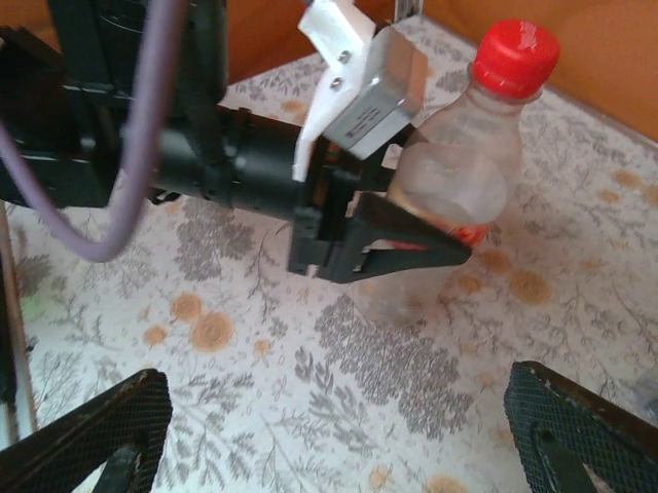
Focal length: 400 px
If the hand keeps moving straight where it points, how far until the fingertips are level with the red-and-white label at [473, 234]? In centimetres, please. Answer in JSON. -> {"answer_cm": 13.0}
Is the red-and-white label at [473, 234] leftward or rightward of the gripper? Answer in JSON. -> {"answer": "right"}
